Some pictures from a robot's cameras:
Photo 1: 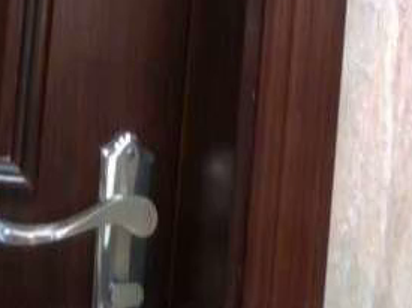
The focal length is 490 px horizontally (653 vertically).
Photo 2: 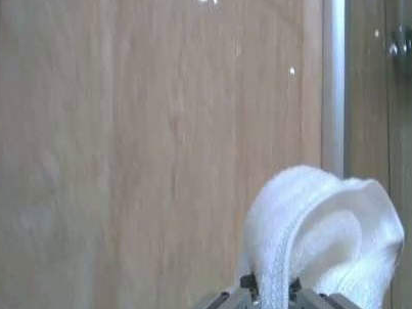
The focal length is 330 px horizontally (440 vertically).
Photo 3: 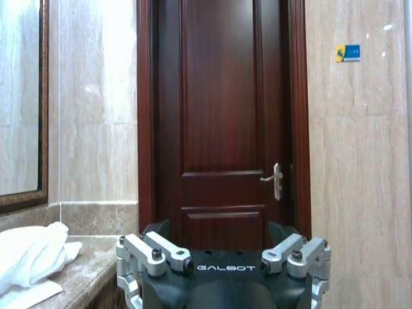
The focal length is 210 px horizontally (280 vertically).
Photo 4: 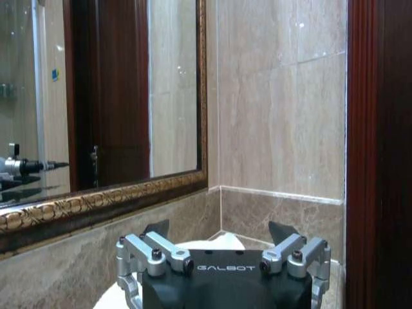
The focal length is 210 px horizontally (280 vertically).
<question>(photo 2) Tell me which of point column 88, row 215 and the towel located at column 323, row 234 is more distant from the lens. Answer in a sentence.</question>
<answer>Point column 88, row 215 is more distant.</answer>
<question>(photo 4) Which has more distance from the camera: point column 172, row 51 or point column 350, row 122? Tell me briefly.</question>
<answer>Point column 172, row 51, I'd say.</answer>
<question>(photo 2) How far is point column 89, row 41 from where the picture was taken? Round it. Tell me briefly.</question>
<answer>Looks like 26cm.</answer>
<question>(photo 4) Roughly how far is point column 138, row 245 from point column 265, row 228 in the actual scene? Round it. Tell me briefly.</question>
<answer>roughly 57cm</answer>
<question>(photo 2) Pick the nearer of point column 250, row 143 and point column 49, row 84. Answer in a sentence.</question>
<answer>I'd say point column 49, row 84.</answer>
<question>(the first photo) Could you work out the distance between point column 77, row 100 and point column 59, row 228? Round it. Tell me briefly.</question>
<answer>Looks like 9cm.</answer>
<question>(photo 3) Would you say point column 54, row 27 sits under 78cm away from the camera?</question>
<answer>no</answer>
